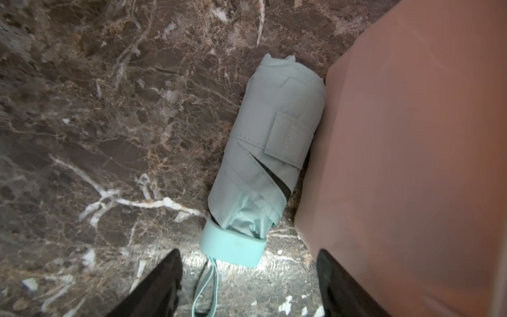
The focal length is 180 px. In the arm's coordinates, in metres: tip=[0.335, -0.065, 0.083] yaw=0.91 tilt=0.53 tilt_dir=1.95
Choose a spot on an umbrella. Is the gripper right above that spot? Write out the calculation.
Umbrella: pixel (263, 153)
Spot straight below the gripper: (232, 228)
Offset right in the image ≈ 0.022 m
Offset up in the image ≈ 0.052 m
Image right, in the arm's axes = (cos(yaw), sin(yaw)) = (cos(0.91), sin(0.91)) = (0.614, 0.790)
Image up, in the arm's axes = (-sin(yaw), cos(yaw)) = (-0.790, 0.614)
Move = offset right * image right + offset up * image up = 0.022 * (0.614, 0.790) + 0.052 * (-0.790, 0.614) = (-0.028, 0.049) m
New position = tip + move = (0.335, -0.065) + (-0.028, 0.049) = (0.307, -0.016) m
Distance to move = sqrt((-0.028)^2 + 0.049^2) = 0.056 m
Lined up (within 0.02 m)? 0.056 >= 0.02, so no
